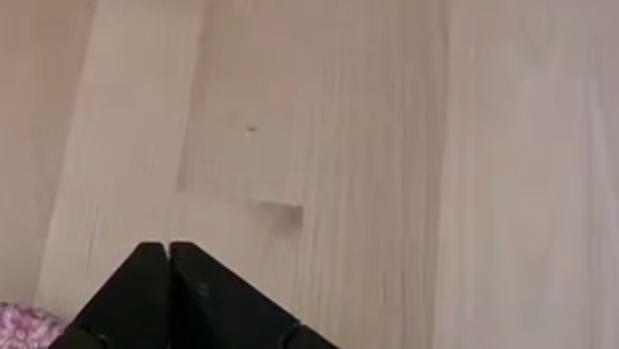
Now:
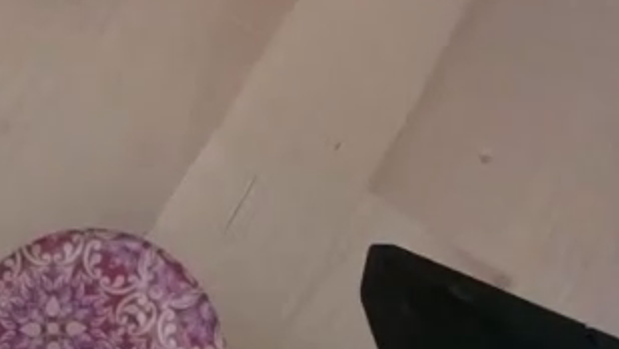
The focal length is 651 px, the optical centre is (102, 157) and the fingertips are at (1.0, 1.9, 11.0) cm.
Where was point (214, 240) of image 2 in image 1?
[83, 278]
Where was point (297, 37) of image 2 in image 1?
[90, 105]
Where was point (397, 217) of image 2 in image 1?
[205, 201]
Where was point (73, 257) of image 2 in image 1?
out of view
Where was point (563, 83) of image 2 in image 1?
[289, 48]
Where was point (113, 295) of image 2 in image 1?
out of view
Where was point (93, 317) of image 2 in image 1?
out of view
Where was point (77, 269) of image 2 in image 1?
out of view
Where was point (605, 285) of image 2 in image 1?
[372, 180]
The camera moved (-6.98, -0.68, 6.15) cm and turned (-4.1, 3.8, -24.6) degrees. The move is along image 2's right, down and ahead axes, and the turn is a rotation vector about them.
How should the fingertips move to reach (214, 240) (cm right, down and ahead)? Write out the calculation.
Match in image 1: (83, 278)
Lens distortion: small
With the camera's turn undone = (83, 278) rotated by (4.1, -3.8, 24.6) degrees = (3, 204)
Parallax in x = 3 - 214 = -211 px
Pixels from centre = 3 - 102 = -99 px
Depth = (focal length * move right - pixels from centre * move ahead) / parallax = (651 * (-6.98) - (-99) * 6.15) / (-211) = (-4543.98 - (-608.85)) / (-211) = -3935.13 / (-211) = 18.6 cm
Right of the camera = (x - centre x) * depth / focal length = (214 - 102) * 18.6 / 651 = 3.2 cm
Down from the camera = (y - centre y) * depth / focal length = (240 - 157) * 18.6 / 651 = 2.4 cm
Offset = (right, down, depth) - fingertips = (3.2, 2.4, 18.6) - (1.0, 1.9, 11.0) = (2.2, 0.5, 7.6) cm
Would the fingertips close on that exact spot? no
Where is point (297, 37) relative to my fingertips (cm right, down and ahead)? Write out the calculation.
Match in image 1: (90, 105)
Lens distortion: small
With the camera's turn undone = (90, 105) rotated by (4.1, -3.8, 24.6) degrees = (81, 50)
Parallax in x = 81 - 297 = -216 px
Pixels from centre = 81 - 102 = -21 px
Depth = (focal length * move right - pixels from centre * move ahead) / parallax = (651 * (-6.98) - (-21) * 6.15) / (-216) = (-4543.98 - (-129.15)) / (-216) = -4414.83 / (-216) = 20.4 cm
Right of the camera = (x - centre x) * depth / focal length = (297 - 102) * 20.4 / 651 = 6.1 cm
Down from the camera = (y - centre y) * depth / focal length = (37 - 157) * 20.4 / 651 = -3.8 cm
Offset = (right, down, depth) - fingertips = (6.1, -3.8, 20.4) - (1.0, 1.9, 11.0) = (5.1, -5.7, 9.4) cm
Would the fingertips close on that exact spot? no
